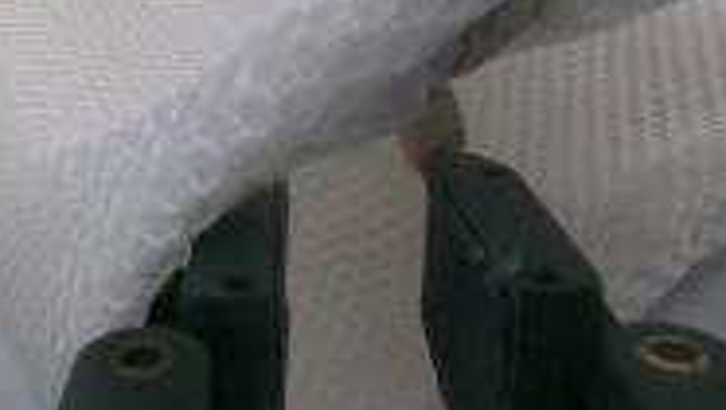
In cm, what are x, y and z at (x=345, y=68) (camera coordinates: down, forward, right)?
(-1.4, 8.6, -0.2)

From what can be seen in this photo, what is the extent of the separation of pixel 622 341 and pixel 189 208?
0.145ft

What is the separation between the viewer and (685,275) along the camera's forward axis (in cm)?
14.8

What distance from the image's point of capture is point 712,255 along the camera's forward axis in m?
0.151

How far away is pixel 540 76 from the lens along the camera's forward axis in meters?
0.166

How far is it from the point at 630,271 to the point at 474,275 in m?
0.063

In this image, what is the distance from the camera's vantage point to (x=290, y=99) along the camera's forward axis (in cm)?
8.8

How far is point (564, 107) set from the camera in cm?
16.1

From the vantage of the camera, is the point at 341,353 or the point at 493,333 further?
the point at 341,353

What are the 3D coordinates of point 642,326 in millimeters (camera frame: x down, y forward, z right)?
(10, 74, 23)

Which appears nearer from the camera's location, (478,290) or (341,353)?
(478,290)

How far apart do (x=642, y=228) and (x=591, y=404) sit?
0.240 ft

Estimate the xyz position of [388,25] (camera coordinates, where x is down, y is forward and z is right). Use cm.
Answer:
(-1.8, 8.4, 0.2)

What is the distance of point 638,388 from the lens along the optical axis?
6.5 centimetres

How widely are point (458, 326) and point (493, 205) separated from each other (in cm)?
1.3

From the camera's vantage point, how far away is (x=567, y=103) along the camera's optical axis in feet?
0.529

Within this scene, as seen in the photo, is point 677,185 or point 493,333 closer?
point 493,333

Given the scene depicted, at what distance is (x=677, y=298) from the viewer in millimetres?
143

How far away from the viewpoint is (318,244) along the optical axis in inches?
5.56

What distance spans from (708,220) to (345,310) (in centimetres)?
5.8
